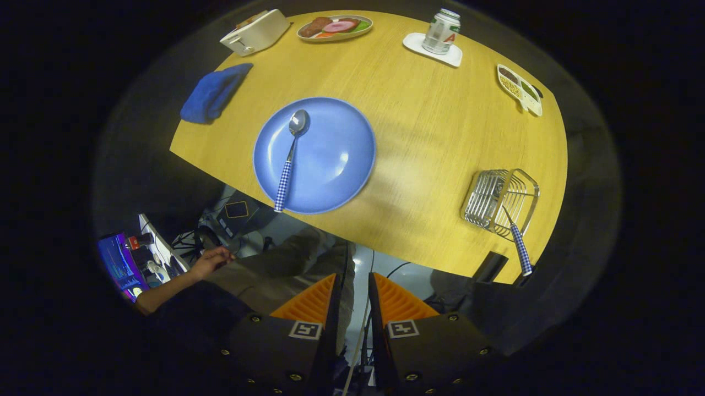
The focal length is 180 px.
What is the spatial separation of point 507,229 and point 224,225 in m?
1.108

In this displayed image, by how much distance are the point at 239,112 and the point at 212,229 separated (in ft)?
4.480

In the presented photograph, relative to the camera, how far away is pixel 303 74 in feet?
0.869

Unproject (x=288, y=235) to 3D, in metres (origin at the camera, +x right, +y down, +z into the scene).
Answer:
(-0.455, 0.230, 1.136)

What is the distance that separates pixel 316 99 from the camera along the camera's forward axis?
244 millimetres

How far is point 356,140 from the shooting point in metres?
0.266

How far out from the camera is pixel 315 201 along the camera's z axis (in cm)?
27.6

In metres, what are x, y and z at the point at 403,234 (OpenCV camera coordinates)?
(0.077, 0.055, 0.289)

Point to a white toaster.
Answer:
(254, 32)

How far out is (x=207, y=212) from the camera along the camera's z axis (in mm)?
1120

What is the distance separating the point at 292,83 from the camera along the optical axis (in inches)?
10.62

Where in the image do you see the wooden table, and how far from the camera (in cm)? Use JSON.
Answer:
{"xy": [435, 143], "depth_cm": 26.5}

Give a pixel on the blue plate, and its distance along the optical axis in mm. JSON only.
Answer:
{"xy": [330, 159], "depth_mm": 277}

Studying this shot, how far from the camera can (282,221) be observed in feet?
3.707

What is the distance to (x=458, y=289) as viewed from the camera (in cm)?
104.7

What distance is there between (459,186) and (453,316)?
0.262 metres

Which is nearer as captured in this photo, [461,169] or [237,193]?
[461,169]

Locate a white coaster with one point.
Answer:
(432, 51)

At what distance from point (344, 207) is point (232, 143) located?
0.953 ft

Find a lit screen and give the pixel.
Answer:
(119, 263)

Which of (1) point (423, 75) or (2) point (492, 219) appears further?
(1) point (423, 75)

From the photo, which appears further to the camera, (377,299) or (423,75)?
(423,75)

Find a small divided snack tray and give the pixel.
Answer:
[519,89]
